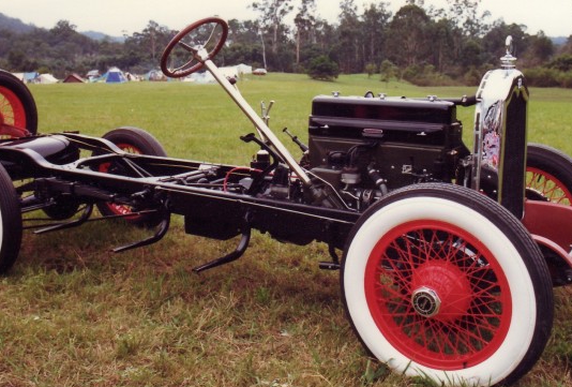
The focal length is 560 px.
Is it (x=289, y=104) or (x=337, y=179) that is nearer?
(x=337, y=179)

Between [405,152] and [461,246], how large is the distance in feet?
2.39

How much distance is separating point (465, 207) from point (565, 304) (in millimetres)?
1346

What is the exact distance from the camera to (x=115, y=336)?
268 cm

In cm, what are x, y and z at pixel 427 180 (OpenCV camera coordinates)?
(70, -7, 283)

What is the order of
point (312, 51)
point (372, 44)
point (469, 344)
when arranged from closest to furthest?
point (469, 344)
point (312, 51)
point (372, 44)

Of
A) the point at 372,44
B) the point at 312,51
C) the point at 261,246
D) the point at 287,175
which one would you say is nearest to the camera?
the point at 287,175

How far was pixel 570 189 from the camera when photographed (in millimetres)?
3283

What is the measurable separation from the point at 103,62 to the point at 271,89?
23966 mm

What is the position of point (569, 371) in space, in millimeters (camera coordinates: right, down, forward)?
(1180, 740, 2458)

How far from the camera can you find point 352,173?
293cm

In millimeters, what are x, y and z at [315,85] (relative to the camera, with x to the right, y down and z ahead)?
(1190, -4396, 22717)

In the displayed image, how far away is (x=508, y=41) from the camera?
2.64 metres

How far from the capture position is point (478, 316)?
7.38 feet

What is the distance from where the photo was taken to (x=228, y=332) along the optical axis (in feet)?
9.05

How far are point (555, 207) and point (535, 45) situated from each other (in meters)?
13.8

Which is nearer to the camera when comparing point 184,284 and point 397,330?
point 397,330

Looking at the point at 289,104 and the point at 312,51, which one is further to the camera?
the point at 312,51

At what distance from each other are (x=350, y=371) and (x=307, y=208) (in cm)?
74

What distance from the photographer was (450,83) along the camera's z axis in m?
19.9

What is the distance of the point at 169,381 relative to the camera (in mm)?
2338

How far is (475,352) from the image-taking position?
2.27 metres

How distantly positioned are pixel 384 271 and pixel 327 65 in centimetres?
2452
